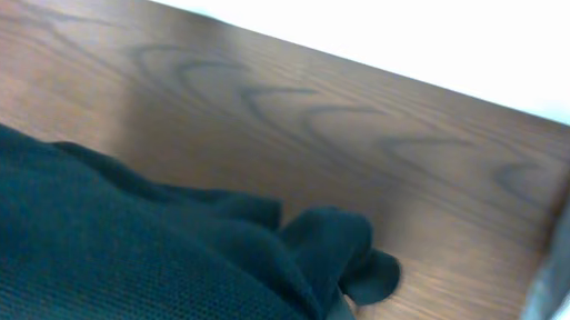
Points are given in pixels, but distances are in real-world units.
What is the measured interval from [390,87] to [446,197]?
160mm

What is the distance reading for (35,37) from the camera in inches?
24.23

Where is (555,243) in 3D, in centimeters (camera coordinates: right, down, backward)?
(26.3, 8.2, -32.9)

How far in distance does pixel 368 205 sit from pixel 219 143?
0.204 metres

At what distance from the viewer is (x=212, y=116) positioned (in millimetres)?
491

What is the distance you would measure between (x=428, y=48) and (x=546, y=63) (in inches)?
4.72

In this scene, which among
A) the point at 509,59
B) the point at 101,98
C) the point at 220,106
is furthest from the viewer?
the point at 101,98

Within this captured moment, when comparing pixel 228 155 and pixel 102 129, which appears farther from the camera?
pixel 102 129

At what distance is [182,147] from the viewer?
1.567 ft

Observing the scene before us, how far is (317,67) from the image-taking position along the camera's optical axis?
49.6 centimetres

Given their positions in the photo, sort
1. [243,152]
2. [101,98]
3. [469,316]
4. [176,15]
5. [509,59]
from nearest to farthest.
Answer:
[469,316] < [509,59] < [243,152] < [101,98] < [176,15]

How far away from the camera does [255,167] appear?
0.448 meters

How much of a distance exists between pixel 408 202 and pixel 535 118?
188mm

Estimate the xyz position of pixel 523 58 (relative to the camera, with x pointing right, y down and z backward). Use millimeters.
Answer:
(245, -105, -355)

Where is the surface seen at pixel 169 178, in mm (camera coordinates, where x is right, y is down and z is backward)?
(-144, 23, -461)

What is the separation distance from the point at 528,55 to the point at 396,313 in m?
0.294

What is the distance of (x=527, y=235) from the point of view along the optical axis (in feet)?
1.178

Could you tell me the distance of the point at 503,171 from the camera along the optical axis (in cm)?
39.1

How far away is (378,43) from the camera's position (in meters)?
0.441

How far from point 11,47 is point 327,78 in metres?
0.518

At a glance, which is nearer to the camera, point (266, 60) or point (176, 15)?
point (266, 60)

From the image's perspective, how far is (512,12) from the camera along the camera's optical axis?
1.052 feet

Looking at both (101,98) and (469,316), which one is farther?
(101,98)
